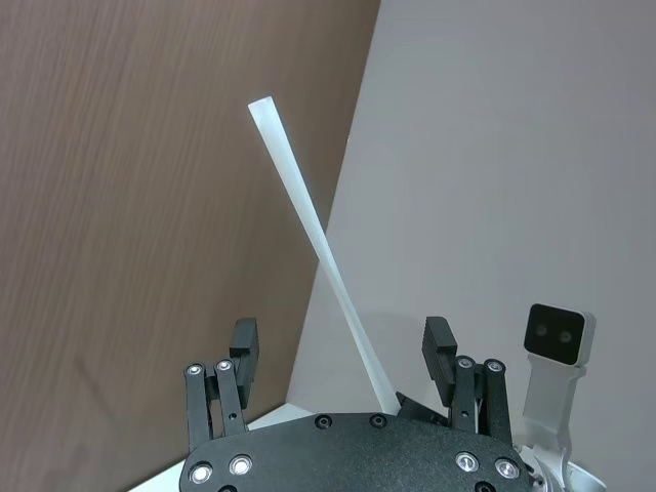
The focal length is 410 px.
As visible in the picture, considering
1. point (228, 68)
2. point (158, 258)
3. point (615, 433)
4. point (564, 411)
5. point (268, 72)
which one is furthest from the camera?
point (615, 433)

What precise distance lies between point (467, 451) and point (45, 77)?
0.38 m

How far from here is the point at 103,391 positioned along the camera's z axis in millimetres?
428

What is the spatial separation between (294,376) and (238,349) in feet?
2.53

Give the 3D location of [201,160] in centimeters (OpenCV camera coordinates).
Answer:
(-15.2, -10.6, 48.7)

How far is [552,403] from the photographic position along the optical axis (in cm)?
31.5

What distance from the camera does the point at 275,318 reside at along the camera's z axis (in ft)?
2.50

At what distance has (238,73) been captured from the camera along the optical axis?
1.687 feet

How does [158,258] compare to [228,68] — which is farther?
[228,68]

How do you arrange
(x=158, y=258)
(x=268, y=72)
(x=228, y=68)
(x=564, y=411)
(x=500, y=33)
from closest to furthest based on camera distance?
(x=564, y=411) → (x=158, y=258) → (x=228, y=68) → (x=268, y=72) → (x=500, y=33)

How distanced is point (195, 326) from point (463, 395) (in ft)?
1.51

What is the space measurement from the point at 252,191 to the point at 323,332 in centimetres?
39.8

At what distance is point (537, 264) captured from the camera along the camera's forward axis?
722 mm

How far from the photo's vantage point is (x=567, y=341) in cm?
30.6

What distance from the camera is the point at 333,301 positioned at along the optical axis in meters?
0.87

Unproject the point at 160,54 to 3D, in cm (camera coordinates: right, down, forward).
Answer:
(-16.7, -19.4, 40.1)

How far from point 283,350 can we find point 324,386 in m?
0.13

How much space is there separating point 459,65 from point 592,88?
24.1cm

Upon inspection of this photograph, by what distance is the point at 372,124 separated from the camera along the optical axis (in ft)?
2.83

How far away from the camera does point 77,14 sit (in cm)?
32.1

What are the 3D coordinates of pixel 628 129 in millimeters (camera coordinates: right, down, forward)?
(511, -200, 676)

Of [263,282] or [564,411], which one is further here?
[263,282]
